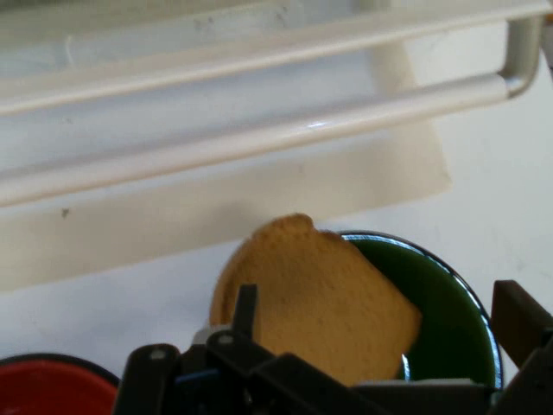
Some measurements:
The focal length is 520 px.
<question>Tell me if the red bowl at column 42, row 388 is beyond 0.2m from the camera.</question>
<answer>Yes</answer>
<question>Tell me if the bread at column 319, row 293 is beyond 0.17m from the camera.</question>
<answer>Yes</answer>
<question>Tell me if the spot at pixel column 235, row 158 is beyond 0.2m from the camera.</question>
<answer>Yes</answer>
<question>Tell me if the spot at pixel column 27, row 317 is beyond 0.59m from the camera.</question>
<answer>No</answer>
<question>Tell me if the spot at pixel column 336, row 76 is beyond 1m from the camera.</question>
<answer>No</answer>
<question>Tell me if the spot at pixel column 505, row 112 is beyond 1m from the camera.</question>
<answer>No</answer>
